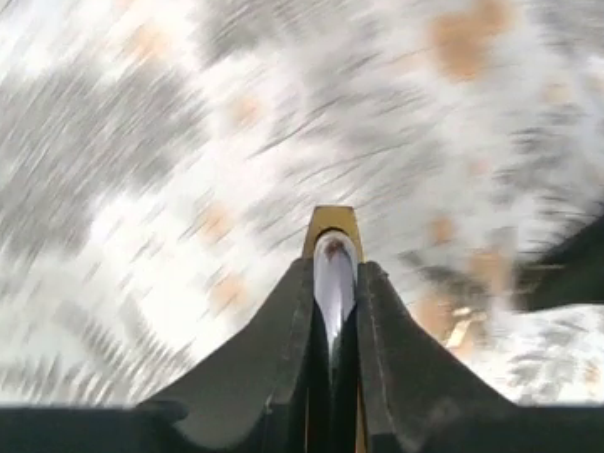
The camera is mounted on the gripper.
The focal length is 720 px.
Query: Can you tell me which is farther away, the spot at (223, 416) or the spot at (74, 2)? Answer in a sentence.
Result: The more distant is the spot at (74, 2).
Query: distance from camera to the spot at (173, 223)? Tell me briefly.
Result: About 35.4 cm.
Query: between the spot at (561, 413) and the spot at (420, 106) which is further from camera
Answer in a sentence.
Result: The spot at (420, 106) is the farther one.
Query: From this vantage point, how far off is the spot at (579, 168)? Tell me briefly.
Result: Close to 47.2 cm.
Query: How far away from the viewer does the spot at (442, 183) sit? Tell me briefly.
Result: About 42.3 cm from the camera.
